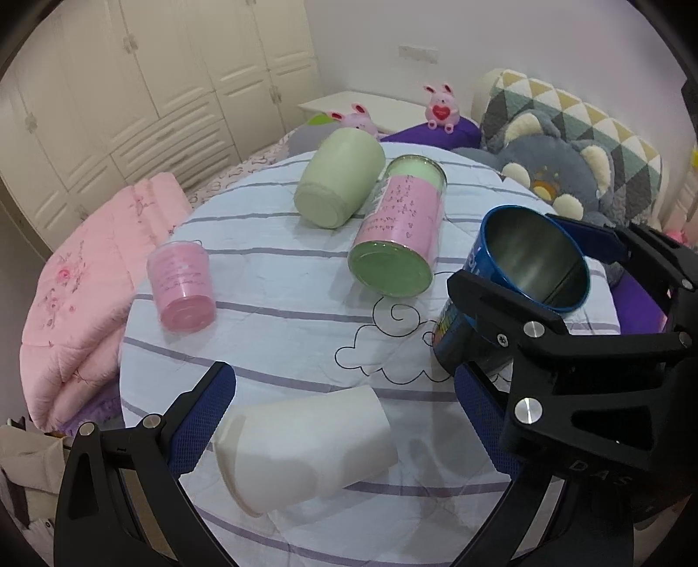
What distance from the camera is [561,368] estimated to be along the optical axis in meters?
0.056

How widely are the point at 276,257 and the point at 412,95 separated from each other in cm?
140.3

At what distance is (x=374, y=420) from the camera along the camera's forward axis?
0.120 meters

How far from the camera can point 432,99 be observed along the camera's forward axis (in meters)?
0.671

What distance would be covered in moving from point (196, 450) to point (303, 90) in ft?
7.056

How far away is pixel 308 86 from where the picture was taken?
5.171 feet

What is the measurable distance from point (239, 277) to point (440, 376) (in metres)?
0.206

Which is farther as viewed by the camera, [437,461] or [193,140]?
[193,140]

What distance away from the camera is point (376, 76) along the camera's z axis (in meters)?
1.223

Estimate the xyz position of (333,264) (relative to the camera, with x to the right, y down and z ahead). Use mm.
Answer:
(-9, -22, 252)

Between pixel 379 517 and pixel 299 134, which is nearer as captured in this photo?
pixel 379 517

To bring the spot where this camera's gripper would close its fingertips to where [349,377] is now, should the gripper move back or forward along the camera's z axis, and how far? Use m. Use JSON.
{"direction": "forward", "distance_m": 0.057}

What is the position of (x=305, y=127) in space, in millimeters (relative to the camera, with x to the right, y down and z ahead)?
(-179, -768, 1117)

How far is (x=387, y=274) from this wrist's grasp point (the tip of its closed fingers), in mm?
90

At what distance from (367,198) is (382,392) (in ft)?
0.653

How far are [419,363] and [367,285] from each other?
77mm

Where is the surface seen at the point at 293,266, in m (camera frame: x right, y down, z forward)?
(-0.047, -0.021, 0.256)

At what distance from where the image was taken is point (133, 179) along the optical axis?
1235 mm

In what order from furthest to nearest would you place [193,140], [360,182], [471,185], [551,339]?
1. [193,140]
2. [471,185]
3. [360,182]
4. [551,339]

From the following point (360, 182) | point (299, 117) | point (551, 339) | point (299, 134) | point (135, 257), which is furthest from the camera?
point (299, 117)

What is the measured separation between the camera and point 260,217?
309 mm

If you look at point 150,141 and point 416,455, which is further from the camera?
point 150,141

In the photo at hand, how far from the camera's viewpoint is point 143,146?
1160 millimetres

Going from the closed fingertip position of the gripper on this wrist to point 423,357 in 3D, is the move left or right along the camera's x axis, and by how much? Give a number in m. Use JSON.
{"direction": "right", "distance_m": 0.059}

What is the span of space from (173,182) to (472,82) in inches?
56.59

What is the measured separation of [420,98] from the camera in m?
1.115

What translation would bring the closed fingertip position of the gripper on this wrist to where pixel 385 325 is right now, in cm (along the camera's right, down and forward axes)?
(3.3, -0.5, 7.7)
